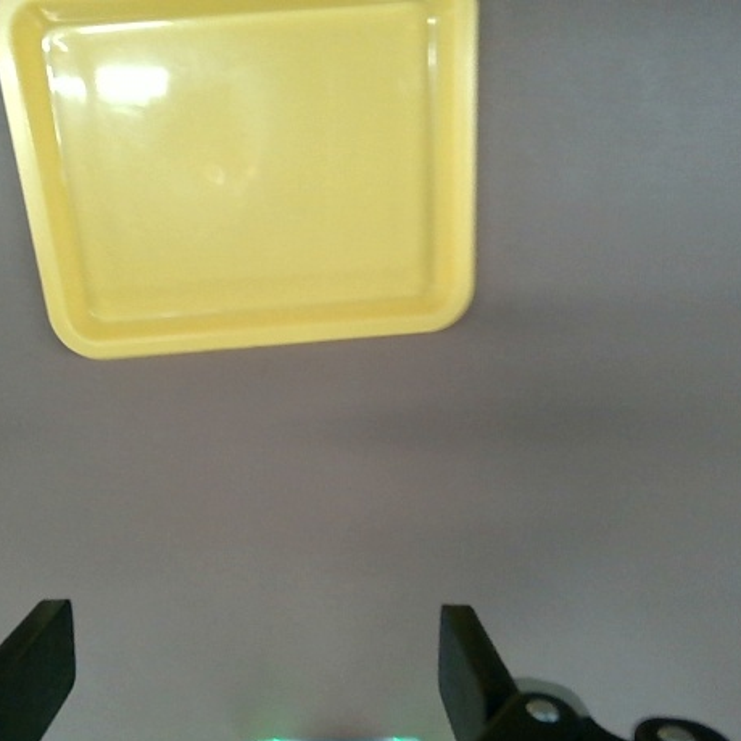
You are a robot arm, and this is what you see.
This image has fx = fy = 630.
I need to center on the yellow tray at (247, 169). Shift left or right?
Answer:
left
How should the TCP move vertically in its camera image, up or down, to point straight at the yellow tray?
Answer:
up
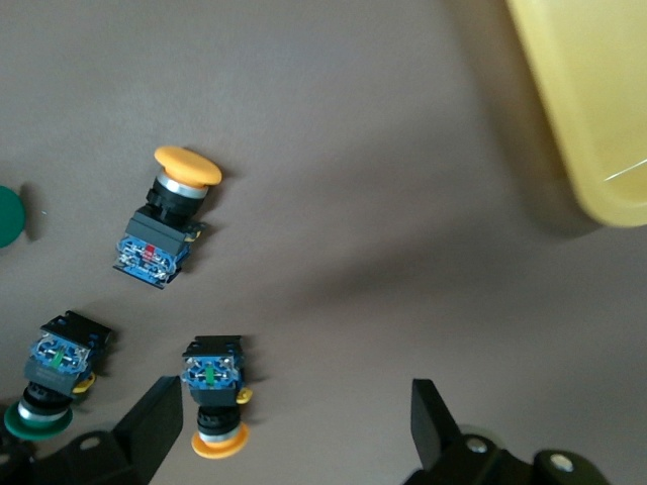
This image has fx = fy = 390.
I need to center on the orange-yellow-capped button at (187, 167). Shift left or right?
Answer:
left
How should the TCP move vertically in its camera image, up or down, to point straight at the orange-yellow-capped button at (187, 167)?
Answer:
up
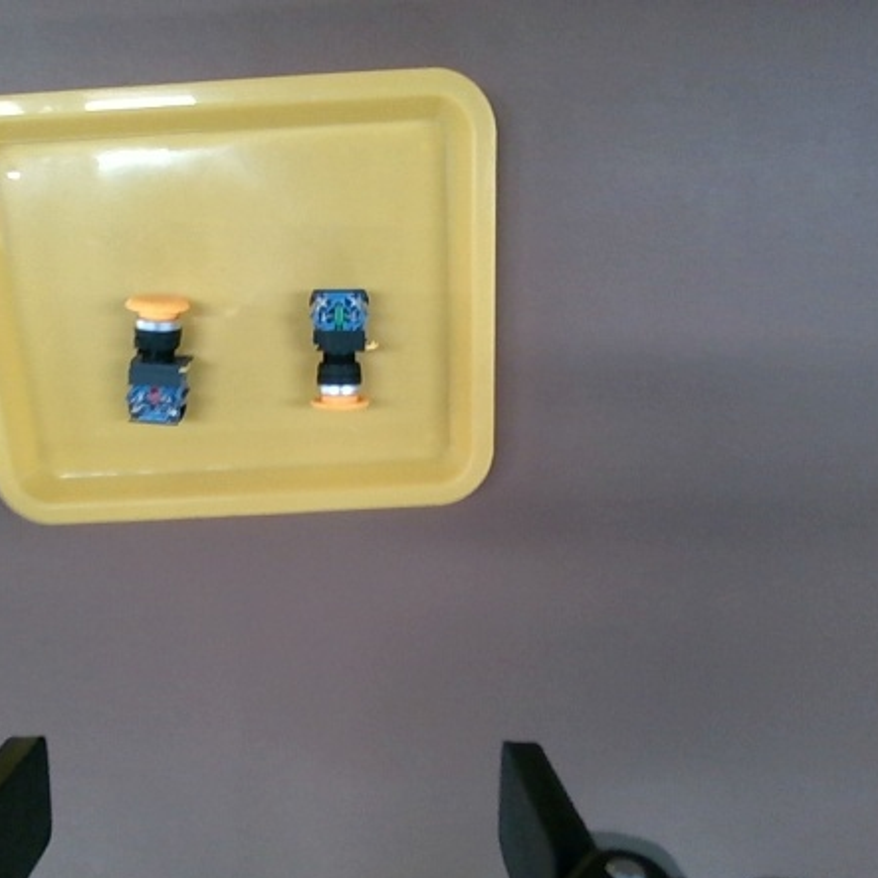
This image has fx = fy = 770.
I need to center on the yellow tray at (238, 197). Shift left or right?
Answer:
left
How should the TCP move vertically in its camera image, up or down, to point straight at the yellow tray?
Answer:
up
